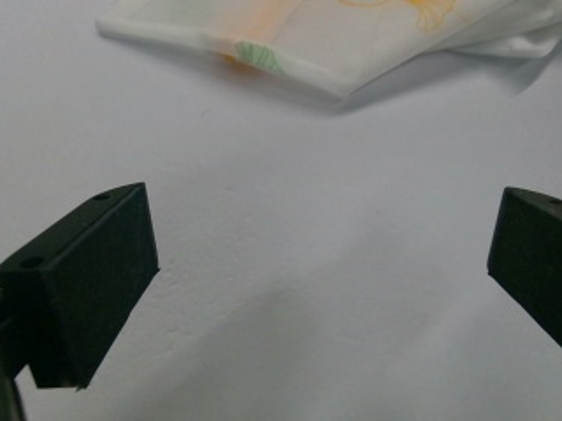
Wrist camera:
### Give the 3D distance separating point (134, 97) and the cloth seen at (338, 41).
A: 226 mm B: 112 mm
B

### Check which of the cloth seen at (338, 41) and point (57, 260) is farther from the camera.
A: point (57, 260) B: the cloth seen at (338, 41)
B

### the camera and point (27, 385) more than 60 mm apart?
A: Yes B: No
A

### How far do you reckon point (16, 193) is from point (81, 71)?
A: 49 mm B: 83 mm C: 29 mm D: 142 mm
B

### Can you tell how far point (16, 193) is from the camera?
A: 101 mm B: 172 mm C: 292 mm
B

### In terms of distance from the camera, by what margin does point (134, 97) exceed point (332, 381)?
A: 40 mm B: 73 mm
B

